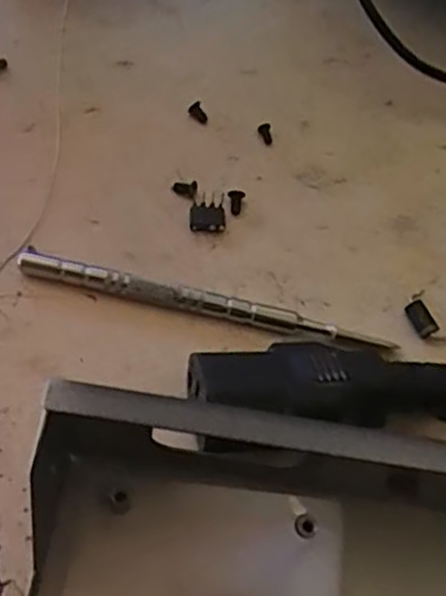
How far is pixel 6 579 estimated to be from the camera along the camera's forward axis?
13.8 cm

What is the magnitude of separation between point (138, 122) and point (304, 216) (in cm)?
5.6

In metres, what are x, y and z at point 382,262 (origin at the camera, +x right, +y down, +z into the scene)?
(0.044, -0.010, 0.187)

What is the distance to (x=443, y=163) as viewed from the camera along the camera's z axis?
8.13 inches

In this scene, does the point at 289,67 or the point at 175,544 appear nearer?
the point at 175,544

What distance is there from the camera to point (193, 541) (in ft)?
0.48

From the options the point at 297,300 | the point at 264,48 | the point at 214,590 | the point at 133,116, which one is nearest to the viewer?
the point at 214,590

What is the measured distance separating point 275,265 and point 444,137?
0.07 metres

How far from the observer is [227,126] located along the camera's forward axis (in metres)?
0.20

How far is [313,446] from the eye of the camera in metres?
0.12

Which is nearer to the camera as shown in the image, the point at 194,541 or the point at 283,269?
the point at 194,541

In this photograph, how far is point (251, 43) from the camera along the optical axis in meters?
0.22

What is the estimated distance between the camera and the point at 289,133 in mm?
205

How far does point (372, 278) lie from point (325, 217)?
0.073 feet

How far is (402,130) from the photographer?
211mm

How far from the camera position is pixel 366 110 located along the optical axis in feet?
0.70

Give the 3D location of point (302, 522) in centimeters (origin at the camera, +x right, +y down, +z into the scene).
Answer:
(1.7, 4.7, 14.3)

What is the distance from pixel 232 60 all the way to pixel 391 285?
0.09 m

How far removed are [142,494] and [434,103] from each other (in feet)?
0.50

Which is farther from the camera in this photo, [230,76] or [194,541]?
[230,76]

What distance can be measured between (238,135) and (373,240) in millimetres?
51

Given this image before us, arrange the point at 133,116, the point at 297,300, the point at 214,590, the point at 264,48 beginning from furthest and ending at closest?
the point at 264,48 > the point at 133,116 > the point at 297,300 > the point at 214,590

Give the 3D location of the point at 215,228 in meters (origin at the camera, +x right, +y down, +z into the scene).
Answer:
(-0.002, -0.019, 0.183)
